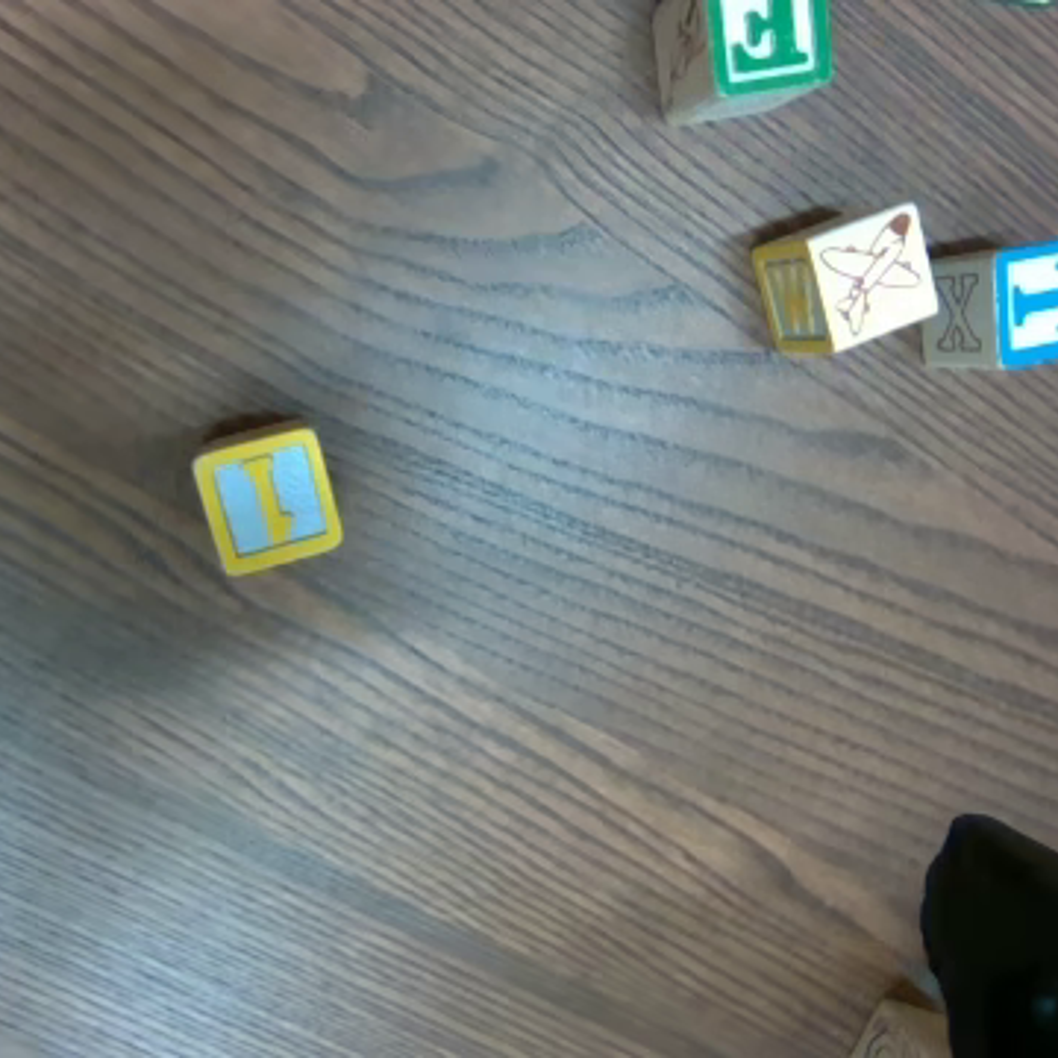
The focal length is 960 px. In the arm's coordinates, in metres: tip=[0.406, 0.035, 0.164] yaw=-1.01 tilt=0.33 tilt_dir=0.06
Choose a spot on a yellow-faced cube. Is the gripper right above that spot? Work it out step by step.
Yellow-faced cube: pixel (260, 471)
Spot straight below the gripper: (314, 552)
Offset right in the picture: about -0.014 m
Offset up in the picture: about 0.025 m
Picture right, in the arm's axes = (cos(yaw), sin(yaw)) = (cos(-1.01), sin(-1.01)) = (0.532, -0.847)
Picture up, in the arm's axes = (-sin(yaw), cos(yaw)) = (0.847, 0.532)
Move = offset right * picture right + offset up * picture up = -0.014 * (0.532, -0.847) + 0.025 * (0.847, 0.532) = (0.014, 0.025) m
New position = tip + move = (0.406, 0.035) + (0.014, 0.025) = (0.420, 0.060) m
Distance to move = sqrt(0.014^2 + 0.025^2) = 0.029 m
Lined up (within 0.02 m)? 0.029 >= 0.02, so no
